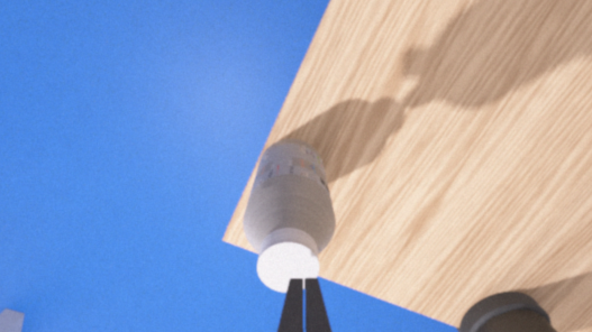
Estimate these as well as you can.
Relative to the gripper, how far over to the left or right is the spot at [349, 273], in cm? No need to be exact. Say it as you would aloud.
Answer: Right five centimetres.
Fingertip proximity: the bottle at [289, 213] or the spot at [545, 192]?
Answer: The bottle at [289, 213].
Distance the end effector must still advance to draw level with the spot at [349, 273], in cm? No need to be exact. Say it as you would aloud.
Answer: Fifteen centimetres.
